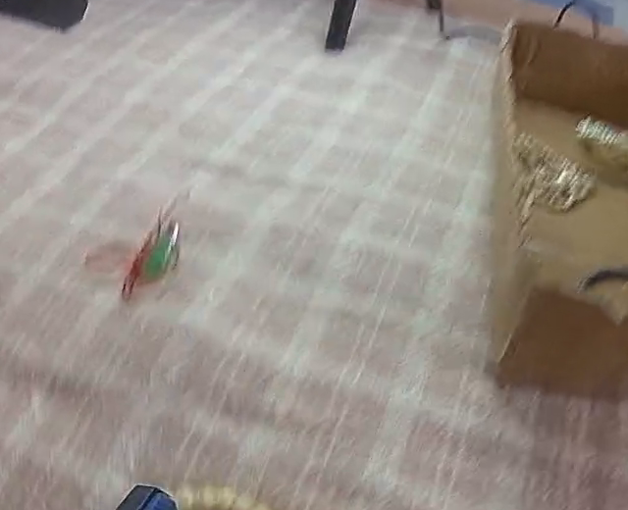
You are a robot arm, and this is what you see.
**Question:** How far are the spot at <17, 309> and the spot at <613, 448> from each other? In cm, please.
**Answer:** That's roughly 28.3 cm.

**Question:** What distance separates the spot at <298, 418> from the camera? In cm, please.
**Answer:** 23.5 cm.

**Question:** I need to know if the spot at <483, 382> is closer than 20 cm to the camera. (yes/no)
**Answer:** no

